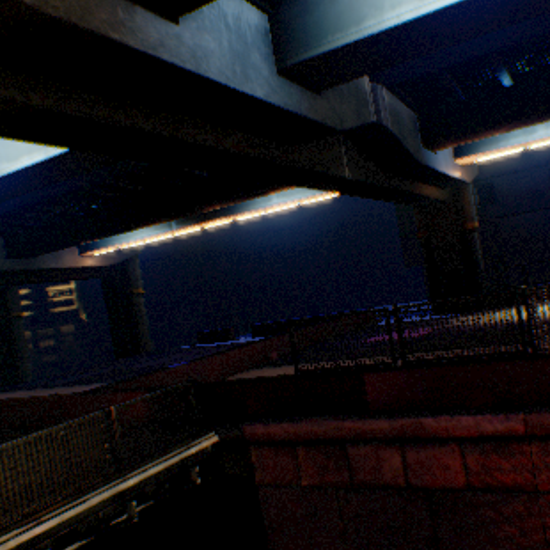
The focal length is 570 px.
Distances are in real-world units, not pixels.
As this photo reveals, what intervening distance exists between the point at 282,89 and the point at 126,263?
112ft

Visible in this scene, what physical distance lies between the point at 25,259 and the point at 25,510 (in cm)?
3034

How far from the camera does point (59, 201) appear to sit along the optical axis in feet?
95.4

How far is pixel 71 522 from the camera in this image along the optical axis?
32.6ft

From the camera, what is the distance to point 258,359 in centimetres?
2356

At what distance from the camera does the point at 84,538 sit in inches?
445

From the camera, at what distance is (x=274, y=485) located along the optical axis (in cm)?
1269

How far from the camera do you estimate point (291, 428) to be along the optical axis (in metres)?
12.1

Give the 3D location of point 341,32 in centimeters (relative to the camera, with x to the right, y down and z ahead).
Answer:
(142, -500, 1176)

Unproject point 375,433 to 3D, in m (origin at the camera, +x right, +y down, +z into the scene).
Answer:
(2.03, 3.17, 11.15)

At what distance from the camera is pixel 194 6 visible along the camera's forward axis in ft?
30.8

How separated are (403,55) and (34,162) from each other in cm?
1076

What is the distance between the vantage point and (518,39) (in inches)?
669

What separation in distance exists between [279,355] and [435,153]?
1105 cm

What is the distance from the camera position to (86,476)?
1003 centimetres

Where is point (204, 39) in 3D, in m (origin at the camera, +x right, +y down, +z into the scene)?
(-1.22, -4.23, 10.39)

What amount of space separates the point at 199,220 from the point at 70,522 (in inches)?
1024
